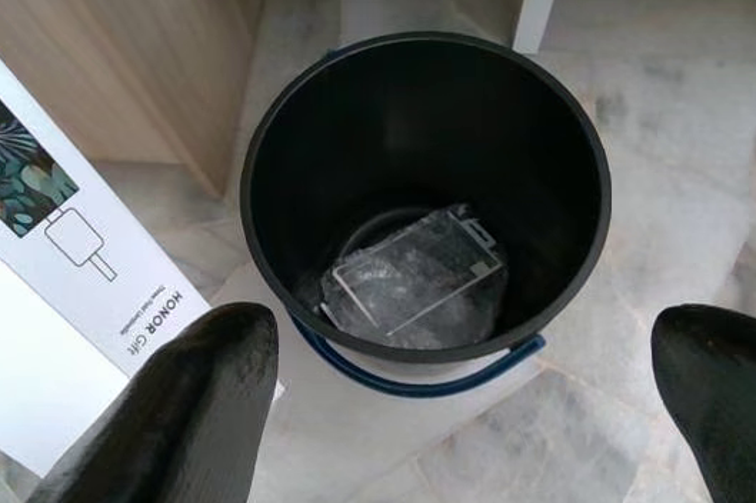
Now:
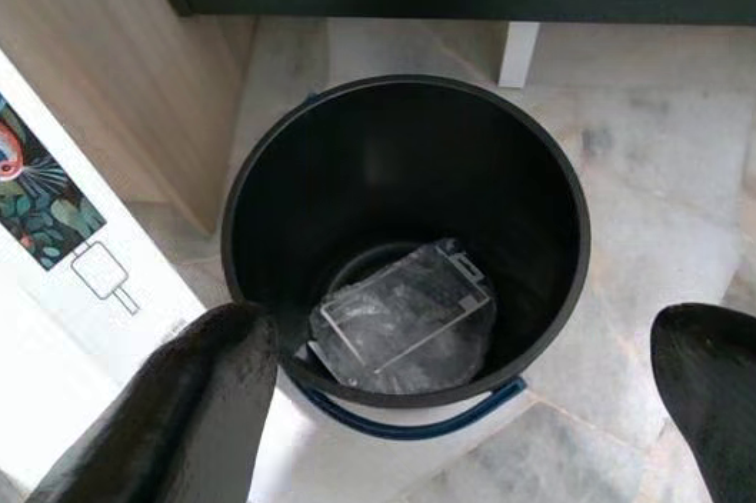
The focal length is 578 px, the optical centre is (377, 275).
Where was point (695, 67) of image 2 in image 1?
[711, 35]
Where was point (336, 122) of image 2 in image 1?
[354, 81]
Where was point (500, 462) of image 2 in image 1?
[509, 425]
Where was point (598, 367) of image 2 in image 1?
[607, 334]
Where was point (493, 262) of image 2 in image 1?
[506, 228]
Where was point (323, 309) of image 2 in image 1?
[335, 272]
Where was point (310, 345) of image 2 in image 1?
[322, 307]
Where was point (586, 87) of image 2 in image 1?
[601, 54]
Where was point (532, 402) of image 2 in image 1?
[541, 368]
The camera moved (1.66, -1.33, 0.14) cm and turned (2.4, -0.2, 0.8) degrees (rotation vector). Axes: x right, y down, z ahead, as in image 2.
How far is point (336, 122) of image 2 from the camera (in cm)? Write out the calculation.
In image 1: (354, 81)
Lens distortion: small
With the camera's turn undone = (354, 81) rotated by (-2.4, 0.2, -0.8) degrees = (354, 108)
Shift in x = 354 - 336 = 18 px
Pixels from centre = 354 - 377 = -23 px
Depth = (focal length * move right - pixels from centre * move ahead) / shift = (578 * 1.66 - (-23) * 0.14) / 18 = (959.48 - (-3.22)) / 18 = 962.7 / 18 = 53.5 cm
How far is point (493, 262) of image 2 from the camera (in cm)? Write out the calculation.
In image 1: (506, 228)
Lens distortion: small
With the camera's turn undone = (506, 228) rotated by (-2.4, 0.2, -0.8) degrees = (507, 250)
Shift in x = 507 - 493 = 14 px
Pixels from centre = 507 - 377 = 130 px
Depth = (focal length * move right - pixels from centre * move ahead) / shift = (578 * 1.66 - 130 * 0.14) / 14 = (959.48 - 18.2) / 14 = 941.28 / 14 = 67.2 cm
